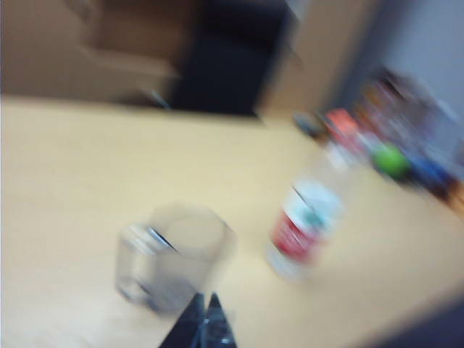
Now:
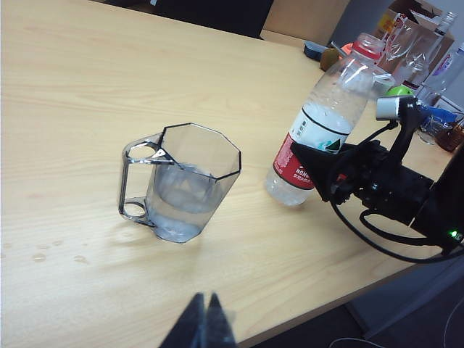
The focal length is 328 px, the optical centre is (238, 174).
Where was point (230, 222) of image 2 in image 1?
[230, 296]
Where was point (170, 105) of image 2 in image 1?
[169, 188]
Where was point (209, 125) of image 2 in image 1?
[207, 202]
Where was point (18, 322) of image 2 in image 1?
out of view
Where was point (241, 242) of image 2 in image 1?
[242, 315]
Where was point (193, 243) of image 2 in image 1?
hidden
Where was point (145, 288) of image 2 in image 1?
out of view
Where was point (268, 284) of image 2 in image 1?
out of view
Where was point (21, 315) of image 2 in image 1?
out of view
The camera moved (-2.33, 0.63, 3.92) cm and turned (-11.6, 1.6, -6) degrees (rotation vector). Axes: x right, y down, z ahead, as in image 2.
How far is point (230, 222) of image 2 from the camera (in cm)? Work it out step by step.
Same point in image 1: (230, 296)
Lens distortion: small
Without the rotation = (230, 296) rotated by (11.6, -1.6, 6) degrees = (213, 223)
Parallax in x = 213 - 230 = -17 px
Pixels from centre = 213 - 238 = -25 px
Depth = (focal length · move right - pixels from centre · move ahead) / parallax = (328 · (-2.33) - (-25) · 3.92) / (-17) = (-764.24 - (-98)) / (-17) = -666.24 / (-17) = 39.2 cm
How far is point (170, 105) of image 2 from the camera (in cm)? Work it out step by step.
Same point in image 1: (169, 188)
Lens distortion: small
Without the rotation = (169, 188) rotated by (11.6, -1.6, 6) degrees = (161, 113)
Parallax in x = 161 - 170 = -9 px, too small to triangulate
Depth by eye ≈ 54.7 cm
